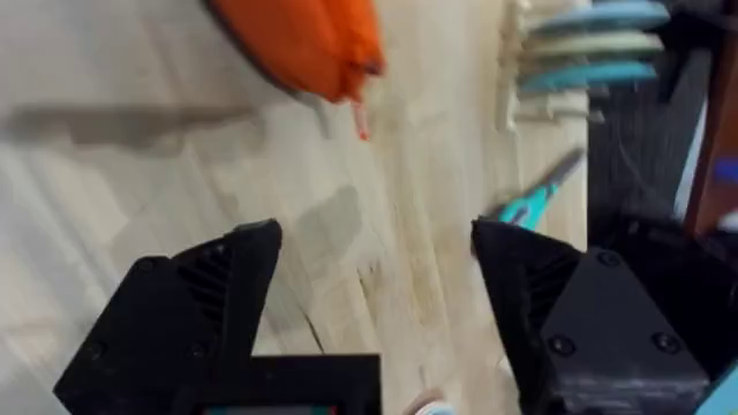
Between the bag at pixel (307,43) and point (486,19), which is further from where the shot was taken? Use a full sentence.
Answer:
As for point (486,19) and the bag at pixel (307,43), the farther away is point (486,19).
what's the real distance the bag at pixel (307,43) to point (590,152)
Use a full sentence.
Answer:
The bag at pixel (307,43) and point (590,152) sit about 219.2 cm from each other.
Point (147,174): less than 17 cm from camera?
Answer:
no
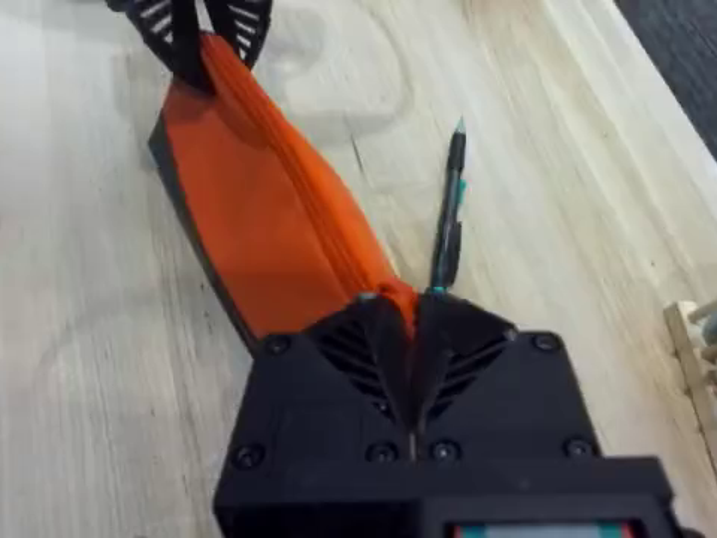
Between the black pen at pixel (445,211) and the bag at pixel (259,224), which is further from where the shot was taken? Use a full sentence.
Answer:
As for the bag at pixel (259,224) and the black pen at pixel (445,211), the farther away is the black pen.
what's the real distance point (109,36) to the black pen at pixel (445,211)
Use a full sentence.
Answer:
Point (109,36) and the black pen at pixel (445,211) sit about 25.7 cm from each other.
Point (145,75): less than 90 cm from camera?
Answer:
yes
